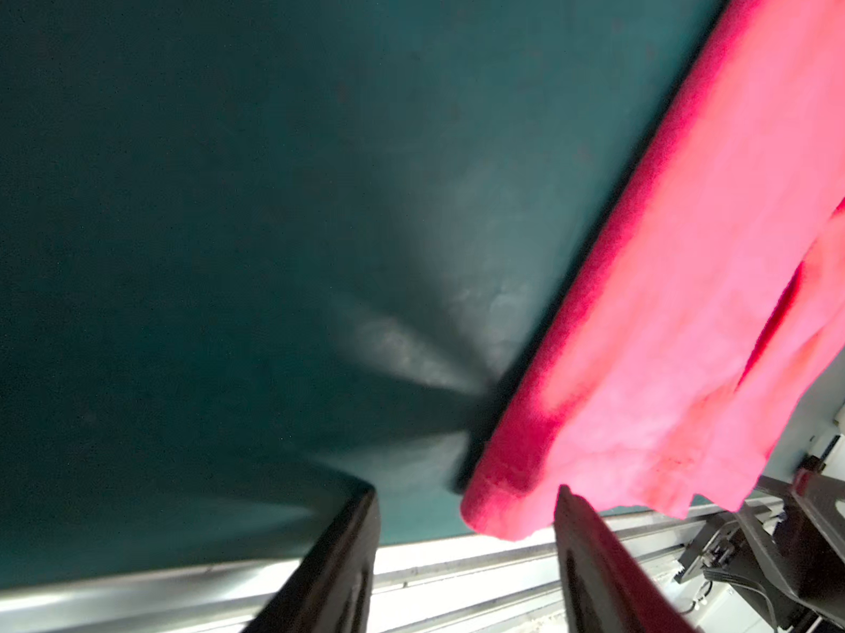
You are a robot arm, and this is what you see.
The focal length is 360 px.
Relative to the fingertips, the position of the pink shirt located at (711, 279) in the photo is higher.
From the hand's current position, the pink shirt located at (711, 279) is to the right.
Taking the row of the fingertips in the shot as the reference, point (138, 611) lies below it.
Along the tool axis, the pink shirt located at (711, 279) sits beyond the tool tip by 5 cm.
